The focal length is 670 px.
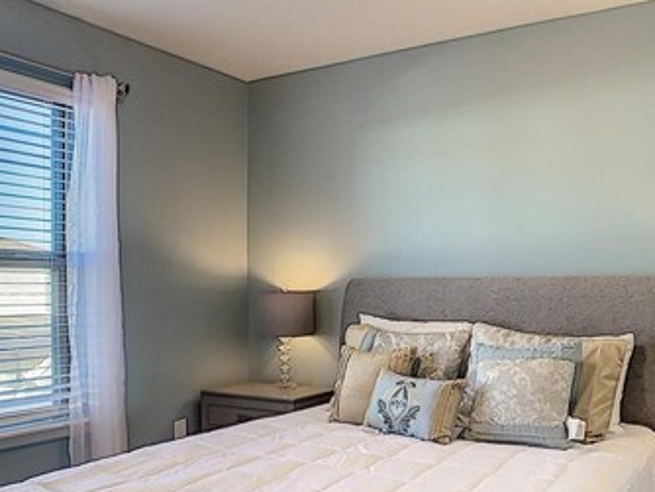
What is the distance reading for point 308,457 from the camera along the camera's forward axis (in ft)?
7.73

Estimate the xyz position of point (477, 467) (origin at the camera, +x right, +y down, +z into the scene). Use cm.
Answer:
(51, 75, 216)

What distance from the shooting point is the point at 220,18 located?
344 centimetres

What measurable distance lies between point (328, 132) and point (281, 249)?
78 cm

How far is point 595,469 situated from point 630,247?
1.28m

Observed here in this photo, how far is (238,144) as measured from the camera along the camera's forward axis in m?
4.36

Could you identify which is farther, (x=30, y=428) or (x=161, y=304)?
(x=161, y=304)

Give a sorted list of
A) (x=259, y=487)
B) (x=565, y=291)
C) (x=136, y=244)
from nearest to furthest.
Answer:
(x=259, y=487) < (x=565, y=291) < (x=136, y=244)

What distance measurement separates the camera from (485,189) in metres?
3.42

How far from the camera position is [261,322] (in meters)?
3.89

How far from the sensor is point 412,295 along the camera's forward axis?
3.47 metres

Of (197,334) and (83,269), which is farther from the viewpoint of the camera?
(197,334)

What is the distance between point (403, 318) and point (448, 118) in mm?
1095

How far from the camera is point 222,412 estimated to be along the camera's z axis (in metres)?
3.83

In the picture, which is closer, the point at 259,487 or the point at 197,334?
the point at 259,487

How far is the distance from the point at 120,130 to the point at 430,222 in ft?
5.52

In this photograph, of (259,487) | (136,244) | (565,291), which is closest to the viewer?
(259,487)

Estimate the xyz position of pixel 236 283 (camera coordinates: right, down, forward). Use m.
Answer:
(-0.56, 0.24, 4.32)

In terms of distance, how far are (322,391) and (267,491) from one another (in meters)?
1.82

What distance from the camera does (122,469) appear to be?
87.4 inches

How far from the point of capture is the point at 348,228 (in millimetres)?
3938

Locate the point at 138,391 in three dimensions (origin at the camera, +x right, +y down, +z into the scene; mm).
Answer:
(-996, 784, 3674)

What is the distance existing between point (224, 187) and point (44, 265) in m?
1.25
